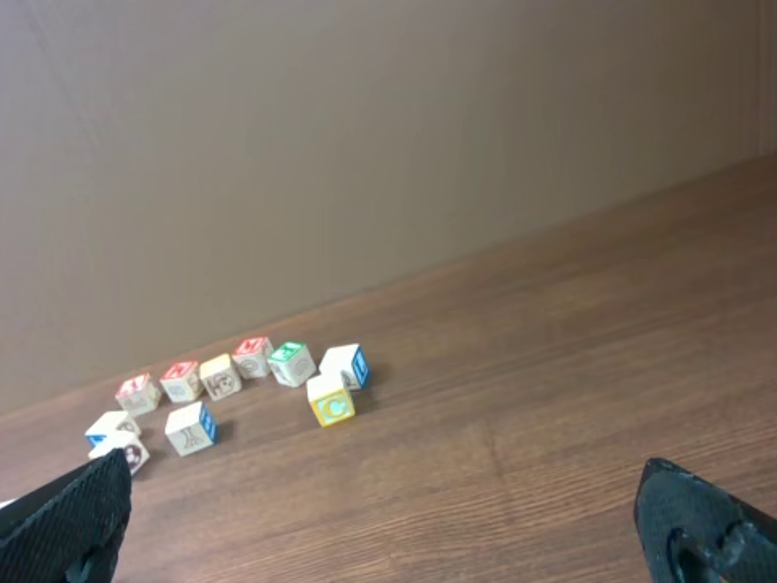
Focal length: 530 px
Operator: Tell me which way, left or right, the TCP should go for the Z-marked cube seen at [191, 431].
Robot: left
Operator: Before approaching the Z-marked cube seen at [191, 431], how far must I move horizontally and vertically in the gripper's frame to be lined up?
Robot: left: 16.4 cm / down: 22.2 cm
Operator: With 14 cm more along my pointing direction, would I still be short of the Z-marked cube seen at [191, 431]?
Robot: yes
